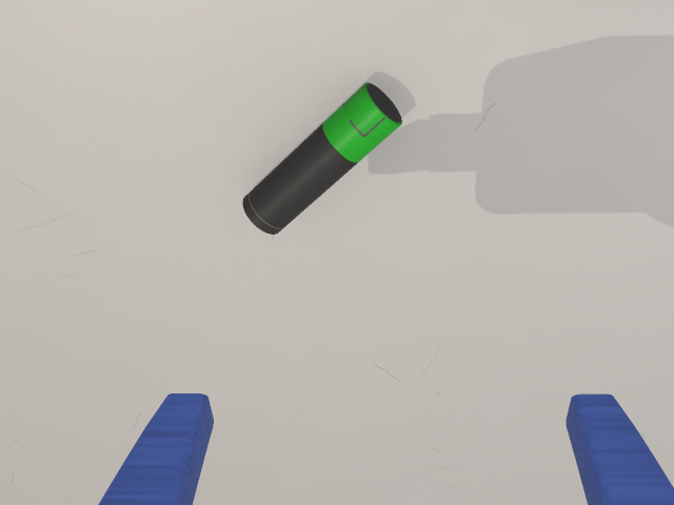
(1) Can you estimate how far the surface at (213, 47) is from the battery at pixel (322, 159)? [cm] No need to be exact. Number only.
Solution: 4
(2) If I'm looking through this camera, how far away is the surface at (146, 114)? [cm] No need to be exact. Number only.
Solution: 19
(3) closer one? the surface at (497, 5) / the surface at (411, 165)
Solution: surface at (497, 5)
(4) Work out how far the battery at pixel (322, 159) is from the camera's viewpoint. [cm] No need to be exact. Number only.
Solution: 18
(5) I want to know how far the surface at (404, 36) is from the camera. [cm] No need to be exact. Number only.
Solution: 17
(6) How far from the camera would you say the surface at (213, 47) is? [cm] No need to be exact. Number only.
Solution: 17
